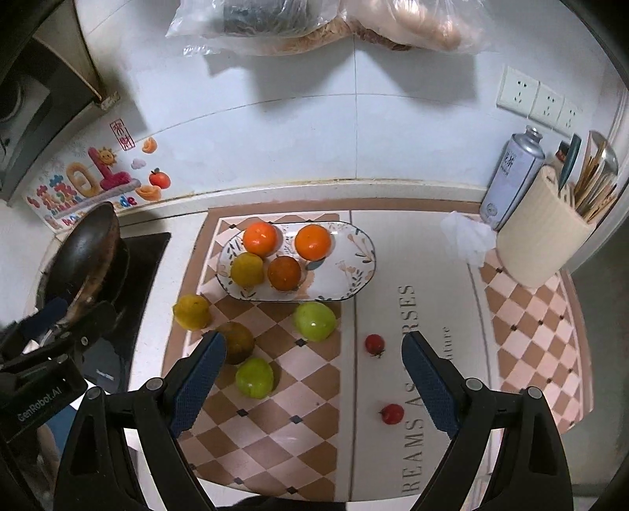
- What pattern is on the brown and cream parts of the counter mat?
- Checkered diamonds
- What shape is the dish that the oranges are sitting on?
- The dish is a long oval with a gently scalloped edge.
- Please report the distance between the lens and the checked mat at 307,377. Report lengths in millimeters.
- Around 332 mm
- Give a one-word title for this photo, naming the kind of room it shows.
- Kitchen
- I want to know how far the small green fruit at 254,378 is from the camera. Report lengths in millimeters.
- Around 293 mm
